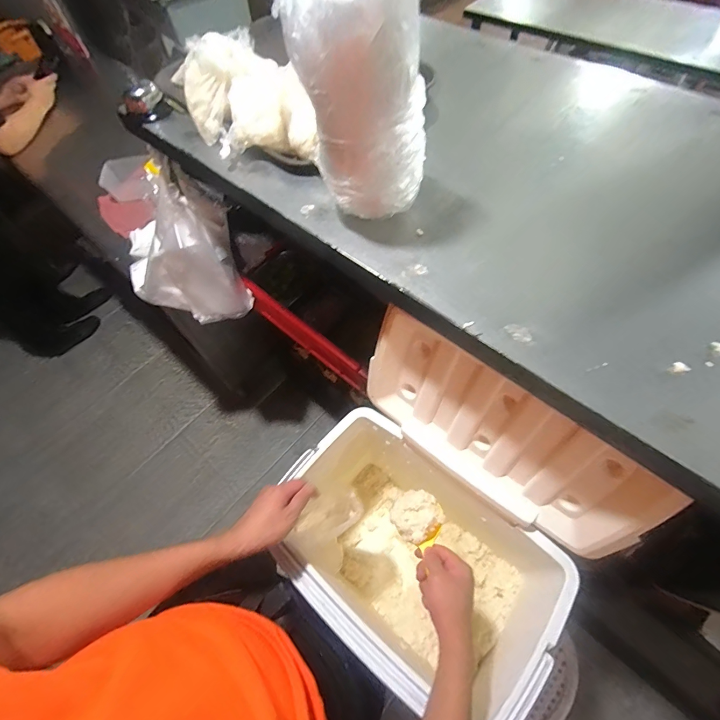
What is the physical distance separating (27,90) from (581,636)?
2.858m

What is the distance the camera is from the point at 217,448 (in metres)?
1.688

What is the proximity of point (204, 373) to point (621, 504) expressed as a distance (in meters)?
1.754

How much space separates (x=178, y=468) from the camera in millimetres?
1675

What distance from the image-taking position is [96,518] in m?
1.608

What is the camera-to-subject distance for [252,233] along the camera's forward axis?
1076mm

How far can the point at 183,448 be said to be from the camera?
171.8cm

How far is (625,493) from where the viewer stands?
0.486 meters

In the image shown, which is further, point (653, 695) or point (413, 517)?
point (653, 695)

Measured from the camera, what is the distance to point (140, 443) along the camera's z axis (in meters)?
1.789

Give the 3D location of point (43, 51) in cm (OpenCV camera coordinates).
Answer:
(-146.7, -142.7, 176.5)

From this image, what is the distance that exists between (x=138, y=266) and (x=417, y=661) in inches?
42.48

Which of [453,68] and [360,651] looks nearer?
[360,651]

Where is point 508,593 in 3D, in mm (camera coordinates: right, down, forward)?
(292, 457, 746)

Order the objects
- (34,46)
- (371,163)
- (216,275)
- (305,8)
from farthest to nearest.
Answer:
(34,46) → (216,275) → (371,163) → (305,8)

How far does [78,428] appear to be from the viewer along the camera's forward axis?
6.307ft

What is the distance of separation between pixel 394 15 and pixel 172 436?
5.949ft

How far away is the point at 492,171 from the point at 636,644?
1443 millimetres

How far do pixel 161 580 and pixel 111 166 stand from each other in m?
1.188

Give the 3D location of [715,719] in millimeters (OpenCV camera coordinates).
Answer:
(1011, 1022, 1083)

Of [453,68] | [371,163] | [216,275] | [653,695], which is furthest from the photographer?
[653,695]

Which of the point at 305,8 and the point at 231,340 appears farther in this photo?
the point at 231,340

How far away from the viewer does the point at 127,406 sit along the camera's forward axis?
1.930 m
